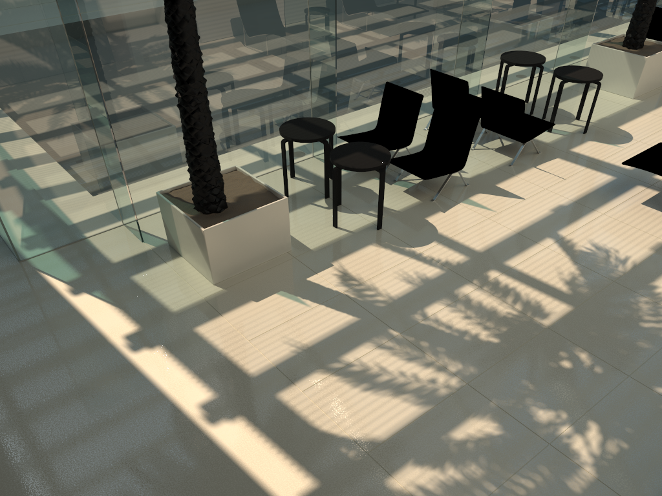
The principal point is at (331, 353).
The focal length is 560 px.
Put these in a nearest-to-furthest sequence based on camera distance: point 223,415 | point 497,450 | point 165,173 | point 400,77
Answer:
point 497,450, point 223,415, point 165,173, point 400,77

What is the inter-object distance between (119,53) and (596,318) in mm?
5385

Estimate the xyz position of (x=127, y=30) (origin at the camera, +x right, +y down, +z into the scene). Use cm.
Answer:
(-203, -321, 560)

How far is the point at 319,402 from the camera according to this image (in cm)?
464

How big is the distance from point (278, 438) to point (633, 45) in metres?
9.48

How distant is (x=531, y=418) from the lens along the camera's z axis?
450 centimetres

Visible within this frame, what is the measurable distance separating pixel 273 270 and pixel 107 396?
2.18 meters

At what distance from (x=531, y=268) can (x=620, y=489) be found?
2.70 meters

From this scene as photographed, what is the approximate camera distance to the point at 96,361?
501 cm

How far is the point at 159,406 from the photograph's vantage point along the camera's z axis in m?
4.63

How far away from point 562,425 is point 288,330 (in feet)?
8.25

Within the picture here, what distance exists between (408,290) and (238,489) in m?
2.75

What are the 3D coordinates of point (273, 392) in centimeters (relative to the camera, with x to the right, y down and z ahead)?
(-48, 33, 473)

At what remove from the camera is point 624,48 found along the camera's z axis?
9520 millimetres

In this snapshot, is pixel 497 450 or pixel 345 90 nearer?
pixel 497 450

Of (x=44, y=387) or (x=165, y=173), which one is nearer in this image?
(x=44, y=387)

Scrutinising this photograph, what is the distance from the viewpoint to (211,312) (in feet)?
18.0

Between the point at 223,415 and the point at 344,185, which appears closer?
the point at 223,415

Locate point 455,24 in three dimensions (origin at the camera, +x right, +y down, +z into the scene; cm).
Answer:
(184, -487, 835)

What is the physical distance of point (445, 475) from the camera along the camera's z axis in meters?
4.12

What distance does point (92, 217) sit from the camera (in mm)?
6398

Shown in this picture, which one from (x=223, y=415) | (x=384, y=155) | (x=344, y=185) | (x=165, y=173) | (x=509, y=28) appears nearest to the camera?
(x=223, y=415)

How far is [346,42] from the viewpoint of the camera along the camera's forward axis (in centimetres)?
730
